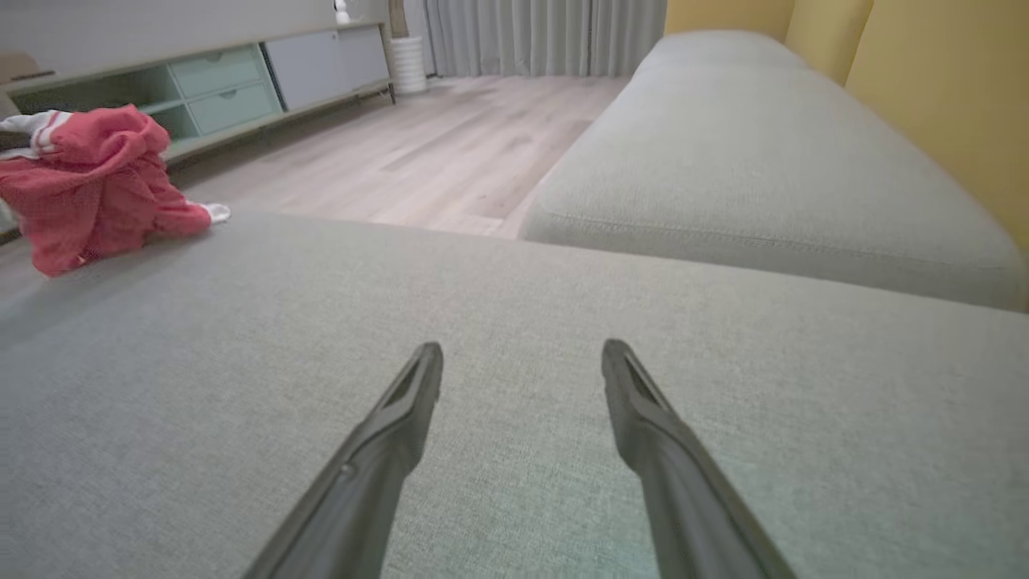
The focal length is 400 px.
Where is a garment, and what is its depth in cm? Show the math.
Position in the image: (88, 185)
Edges: (86, 111), (128, 251)
Apparent size = sqrt((128 - 86)**2 + (251 - 111)**2) = 146 px
Actual size ~ 13.0 cm
Depth = focal length * actual size / apparent size = 400 * 13.0 / 146 = 35.6 cm
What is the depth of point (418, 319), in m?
0.26
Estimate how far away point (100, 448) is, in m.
0.20
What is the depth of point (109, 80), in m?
1.50
